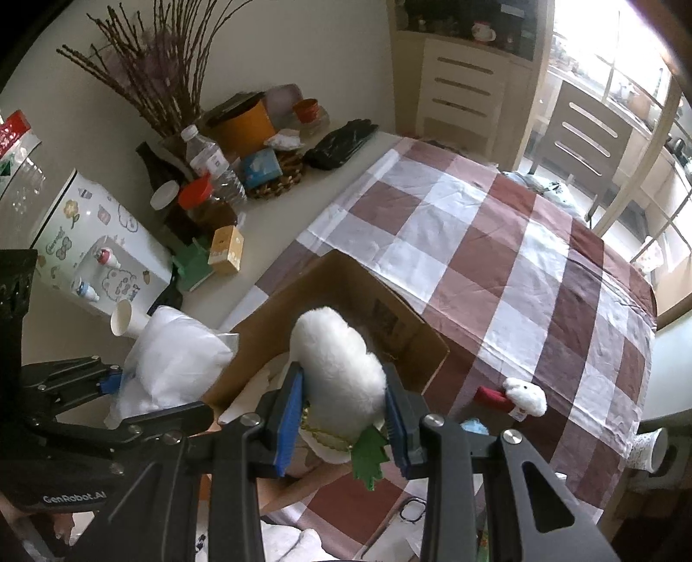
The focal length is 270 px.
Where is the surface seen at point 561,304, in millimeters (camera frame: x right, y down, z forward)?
(371, 10, 335)

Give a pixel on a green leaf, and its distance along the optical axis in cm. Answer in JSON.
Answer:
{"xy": [368, 454], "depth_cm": 10.0}

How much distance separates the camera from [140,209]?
0.474 m

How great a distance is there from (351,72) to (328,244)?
0.816 m

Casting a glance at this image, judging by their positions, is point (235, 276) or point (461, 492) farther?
point (235, 276)

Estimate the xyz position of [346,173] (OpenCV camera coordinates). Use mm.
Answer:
(11, -263, 518)

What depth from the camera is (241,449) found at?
6.2 centimetres

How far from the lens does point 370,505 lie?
10.75 inches

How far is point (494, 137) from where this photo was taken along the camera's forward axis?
2.714 ft

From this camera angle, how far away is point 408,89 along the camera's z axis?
3.005 ft

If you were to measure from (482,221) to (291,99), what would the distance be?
0.578 m

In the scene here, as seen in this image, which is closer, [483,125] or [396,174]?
[396,174]

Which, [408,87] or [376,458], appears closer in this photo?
[376,458]

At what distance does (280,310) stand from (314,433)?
150 mm

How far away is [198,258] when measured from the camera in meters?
0.476

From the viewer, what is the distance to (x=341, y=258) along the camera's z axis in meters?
0.250

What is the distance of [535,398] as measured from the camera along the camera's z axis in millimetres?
252

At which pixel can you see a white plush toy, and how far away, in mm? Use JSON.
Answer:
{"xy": [337, 359], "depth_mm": 108}

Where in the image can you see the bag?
(173,359)

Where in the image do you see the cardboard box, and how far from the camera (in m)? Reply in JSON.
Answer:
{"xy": [346, 303], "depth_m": 0.303}

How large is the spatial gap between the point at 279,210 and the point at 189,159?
0.703 ft
